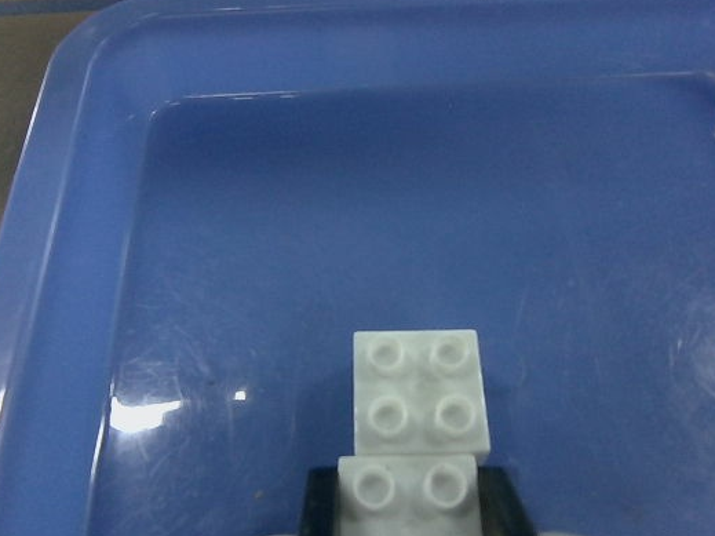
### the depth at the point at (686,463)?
approx. 16.7 cm

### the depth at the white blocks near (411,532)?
approx. 13.7 cm

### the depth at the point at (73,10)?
approx. 27.5 cm

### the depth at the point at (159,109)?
approx. 23.9 cm

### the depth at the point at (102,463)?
approx. 16.9 cm

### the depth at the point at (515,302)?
approx. 19.3 cm

